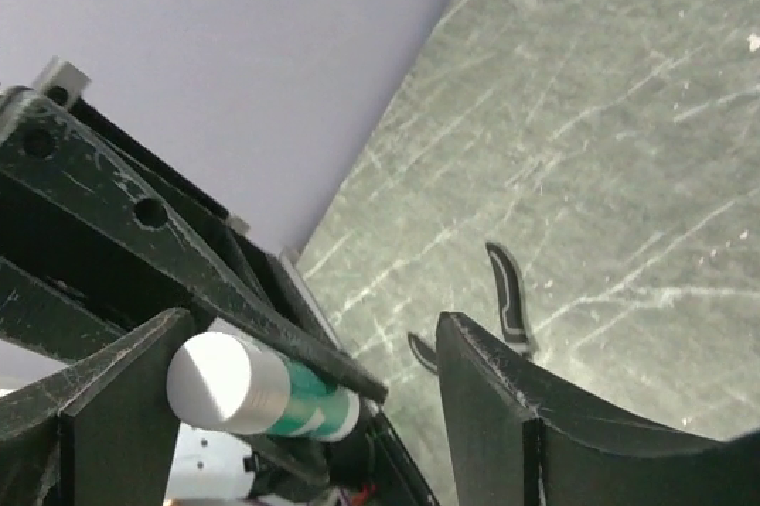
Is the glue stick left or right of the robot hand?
Left.
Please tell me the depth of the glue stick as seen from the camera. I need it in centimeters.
Approx. 12.5cm.
